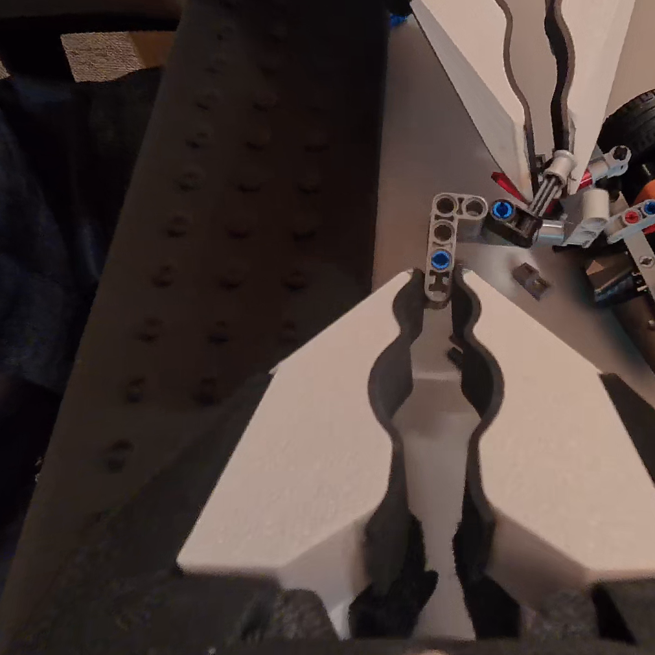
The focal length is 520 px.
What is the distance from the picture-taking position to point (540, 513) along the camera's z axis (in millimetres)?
65

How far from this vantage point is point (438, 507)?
179 mm

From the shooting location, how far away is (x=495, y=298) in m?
0.111

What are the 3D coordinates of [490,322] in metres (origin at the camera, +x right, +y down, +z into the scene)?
(0.035, -0.001, 0.104)

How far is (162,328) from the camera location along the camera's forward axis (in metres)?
0.199

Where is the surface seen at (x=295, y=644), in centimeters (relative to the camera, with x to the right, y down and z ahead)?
(-0.2, 3.2, 5.4)

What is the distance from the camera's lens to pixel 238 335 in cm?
19.4

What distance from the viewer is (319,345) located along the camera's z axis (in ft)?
0.339

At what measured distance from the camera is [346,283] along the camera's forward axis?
0.653ft

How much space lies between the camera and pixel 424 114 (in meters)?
0.251

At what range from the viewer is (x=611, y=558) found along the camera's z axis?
0.191 feet

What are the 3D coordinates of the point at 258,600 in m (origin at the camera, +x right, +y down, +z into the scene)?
(-0.007, 0.031, 0.063)
